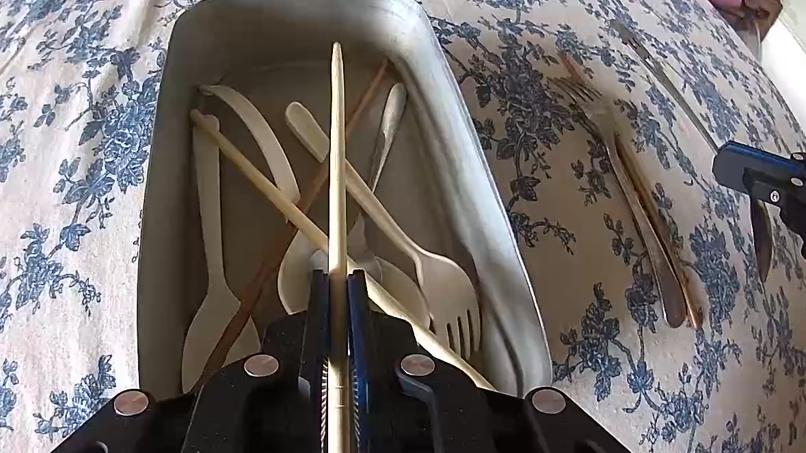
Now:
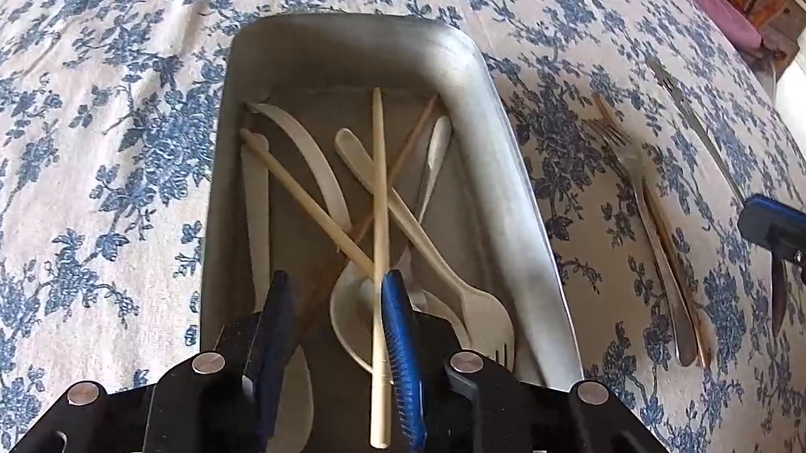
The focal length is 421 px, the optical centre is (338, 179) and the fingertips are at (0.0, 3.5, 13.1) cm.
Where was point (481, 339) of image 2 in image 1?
[440, 306]
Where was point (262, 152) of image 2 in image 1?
[213, 133]
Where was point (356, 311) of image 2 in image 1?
[306, 280]
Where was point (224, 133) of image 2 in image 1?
[172, 118]
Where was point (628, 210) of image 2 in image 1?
[601, 167]
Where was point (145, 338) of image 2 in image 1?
[107, 323]
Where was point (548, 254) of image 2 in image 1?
[507, 219]
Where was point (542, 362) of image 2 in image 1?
[509, 330]
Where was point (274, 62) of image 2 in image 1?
[225, 44]
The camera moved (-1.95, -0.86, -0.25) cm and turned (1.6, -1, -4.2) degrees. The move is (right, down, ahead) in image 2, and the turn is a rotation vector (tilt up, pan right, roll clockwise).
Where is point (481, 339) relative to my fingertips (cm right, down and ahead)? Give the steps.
Match in image 1: (440, 306)
Lens distortion: too large to triangulate
Depth ≈ 15.1 cm
Right of the camera ≈ 5.7 cm
Down from the camera ≈ 6.4 cm
Offset = (right, down, depth) - fingertips = (5.7, 6.4, 15.1) - (0.0, 3.5, 13.1) = (5.7, 2.9, 2.0) cm
Between the fingers? no
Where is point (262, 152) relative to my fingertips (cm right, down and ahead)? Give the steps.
Match in image 1: (213, 133)
Lens distortion: too large to triangulate
Depth ≈ 19.9 cm
Right of the camera = (x - centre x) × depth / focal length = (262 - 338) × 19.9 / 421 = -3.6 cm
Down from the camera = (y - centre y) × depth / focal length = (152 - 179) × 19.9 / 421 = -1.3 cm
Offset = (right, down, depth) - fingertips = (-3.6, -1.3, 19.9) - (0.0, 3.5, 13.1) = (-3.6, -4.8, 6.8) cm
Between the fingers? no
